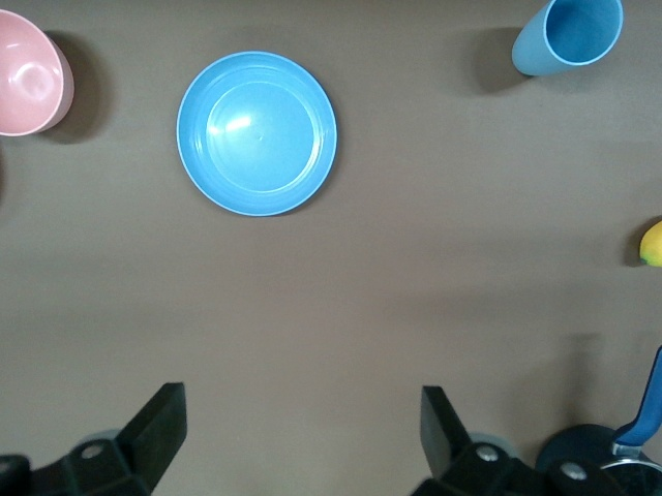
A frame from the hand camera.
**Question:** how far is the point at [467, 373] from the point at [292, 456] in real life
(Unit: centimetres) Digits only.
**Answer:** 29.5

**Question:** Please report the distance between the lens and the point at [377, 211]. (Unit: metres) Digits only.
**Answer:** 0.536

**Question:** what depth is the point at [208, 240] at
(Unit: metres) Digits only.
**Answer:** 0.546

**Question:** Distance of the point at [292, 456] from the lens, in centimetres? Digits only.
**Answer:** 61.5

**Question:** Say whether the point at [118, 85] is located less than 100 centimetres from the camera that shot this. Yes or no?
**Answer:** yes

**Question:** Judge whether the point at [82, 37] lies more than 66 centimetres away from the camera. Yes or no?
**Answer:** no

